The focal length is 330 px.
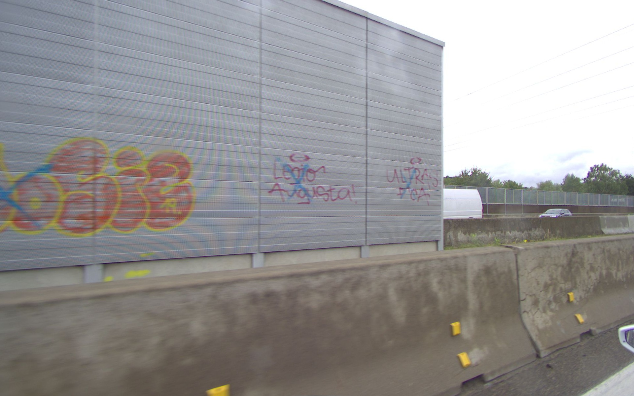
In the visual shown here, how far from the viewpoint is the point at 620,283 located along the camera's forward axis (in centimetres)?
465

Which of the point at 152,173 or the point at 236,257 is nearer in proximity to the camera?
the point at 152,173

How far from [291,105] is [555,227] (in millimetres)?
15325

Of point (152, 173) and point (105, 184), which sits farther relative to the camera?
point (152, 173)

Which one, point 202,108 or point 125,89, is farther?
point 202,108

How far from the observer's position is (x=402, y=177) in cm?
626

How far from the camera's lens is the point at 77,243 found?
12.1 feet

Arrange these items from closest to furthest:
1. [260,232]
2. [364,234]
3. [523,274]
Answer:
1. [523,274]
2. [260,232]
3. [364,234]

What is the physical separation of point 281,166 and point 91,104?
2.46 meters

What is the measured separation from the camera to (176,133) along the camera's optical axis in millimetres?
4208

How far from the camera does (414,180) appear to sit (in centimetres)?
641

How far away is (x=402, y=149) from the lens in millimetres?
6238

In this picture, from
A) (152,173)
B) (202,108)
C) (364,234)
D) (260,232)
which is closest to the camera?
(152,173)

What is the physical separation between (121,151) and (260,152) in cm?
176

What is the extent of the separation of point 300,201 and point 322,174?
602 mm

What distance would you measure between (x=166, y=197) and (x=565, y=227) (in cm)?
1775

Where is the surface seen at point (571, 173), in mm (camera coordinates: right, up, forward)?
(57336, 5892, 73868)

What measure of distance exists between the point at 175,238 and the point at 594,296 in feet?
17.6

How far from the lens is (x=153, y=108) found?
13.3 ft

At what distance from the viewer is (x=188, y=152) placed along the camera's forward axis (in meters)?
4.30

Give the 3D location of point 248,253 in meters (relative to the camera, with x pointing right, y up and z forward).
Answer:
(-1.04, -0.74, 4.73)

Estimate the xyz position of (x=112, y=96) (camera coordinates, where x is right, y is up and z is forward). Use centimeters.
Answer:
(-245, 118, 385)

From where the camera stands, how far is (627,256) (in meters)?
4.73
